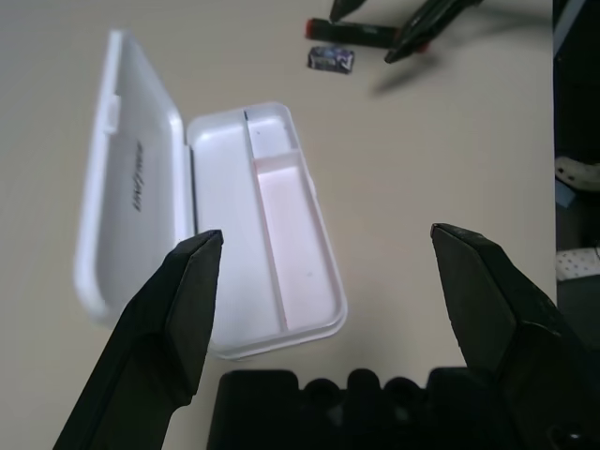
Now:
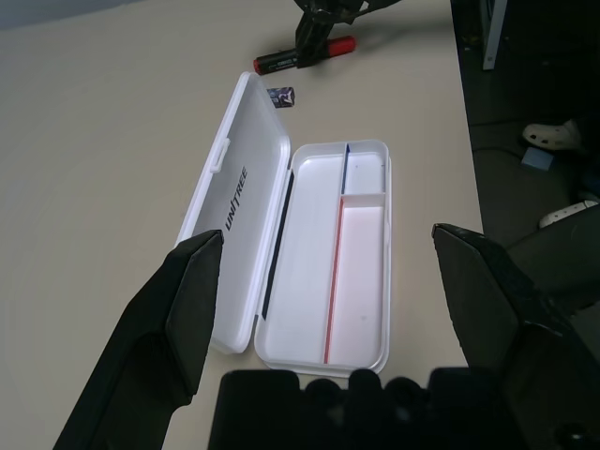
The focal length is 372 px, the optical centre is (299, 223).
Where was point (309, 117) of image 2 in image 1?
[368, 93]
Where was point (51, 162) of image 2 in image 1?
[57, 73]
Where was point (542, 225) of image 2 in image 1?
hidden
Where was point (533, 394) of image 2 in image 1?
on the gripper
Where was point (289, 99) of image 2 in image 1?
[348, 66]
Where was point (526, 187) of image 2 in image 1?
hidden
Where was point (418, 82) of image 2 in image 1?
[500, 83]
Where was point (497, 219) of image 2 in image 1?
hidden
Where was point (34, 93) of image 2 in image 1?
out of view
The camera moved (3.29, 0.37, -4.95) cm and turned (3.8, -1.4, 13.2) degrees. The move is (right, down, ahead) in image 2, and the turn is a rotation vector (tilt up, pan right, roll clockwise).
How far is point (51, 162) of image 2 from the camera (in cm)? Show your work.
Same point in image 1: (57, 73)
Lens distortion: small
Without the rotation = (57, 73) rotated by (-3.8, 1.4, -13.2) degrees = (50, 158)
Disparity in y = 158 − 162 = -4 px, too small to triangulate
Depth ≈ 44.7 cm
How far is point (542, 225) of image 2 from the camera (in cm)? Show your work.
Same point in image 1: hidden, so can't triangulate
Depth ≈ 100.2 cm
